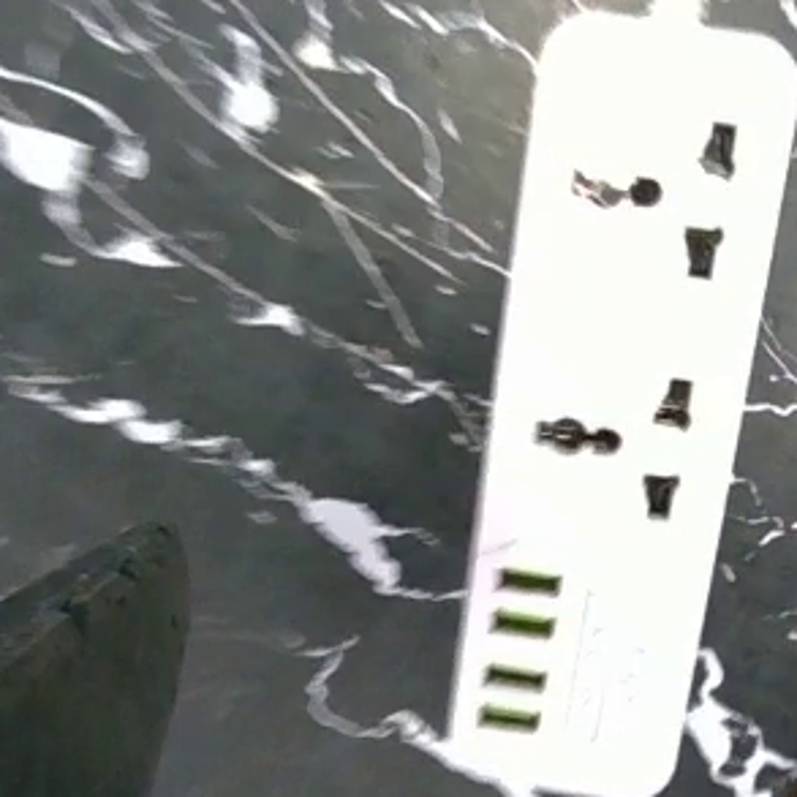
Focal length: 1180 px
**Question:** The white power strip: how wide?
**Answer:** 4.8 cm.

**Question:** Measure the white power strip for me, longest side.
**Answer:** 15.8 cm.

